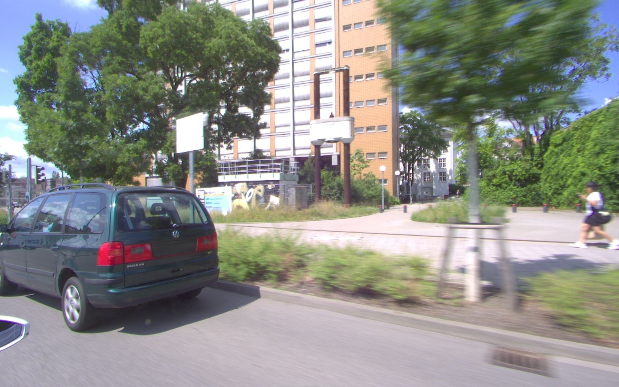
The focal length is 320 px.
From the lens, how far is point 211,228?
417cm

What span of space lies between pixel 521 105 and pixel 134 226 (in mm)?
4649

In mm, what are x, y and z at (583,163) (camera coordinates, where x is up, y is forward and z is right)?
(2135, 19458, 16801)

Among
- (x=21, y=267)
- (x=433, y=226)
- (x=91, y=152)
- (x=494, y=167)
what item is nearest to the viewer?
(x=21, y=267)

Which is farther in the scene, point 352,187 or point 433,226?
point 352,187

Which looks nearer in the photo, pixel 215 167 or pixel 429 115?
pixel 429 115

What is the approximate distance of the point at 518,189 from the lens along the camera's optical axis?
3060cm

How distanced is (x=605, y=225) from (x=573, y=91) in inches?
253

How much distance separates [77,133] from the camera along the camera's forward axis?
1114 centimetres

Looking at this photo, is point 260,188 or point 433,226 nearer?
point 433,226

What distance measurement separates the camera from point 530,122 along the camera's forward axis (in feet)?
12.3

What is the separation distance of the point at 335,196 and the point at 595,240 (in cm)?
2124

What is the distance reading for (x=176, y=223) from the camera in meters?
4.63

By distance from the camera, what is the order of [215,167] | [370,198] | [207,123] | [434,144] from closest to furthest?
[207,123] < [215,167] < [370,198] < [434,144]

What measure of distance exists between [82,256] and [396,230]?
10275 millimetres

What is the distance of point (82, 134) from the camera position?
11090 millimetres

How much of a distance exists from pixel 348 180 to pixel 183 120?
18.1 meters

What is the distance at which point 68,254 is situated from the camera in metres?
3.79

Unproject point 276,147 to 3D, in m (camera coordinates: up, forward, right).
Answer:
(7.94, 50.13, -5.28)

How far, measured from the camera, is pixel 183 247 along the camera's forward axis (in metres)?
3.80

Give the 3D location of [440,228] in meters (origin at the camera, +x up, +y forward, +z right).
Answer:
(-1.08, 12.44, 5.12)

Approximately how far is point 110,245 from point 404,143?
2832 inches

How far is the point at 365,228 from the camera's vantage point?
42.8ft
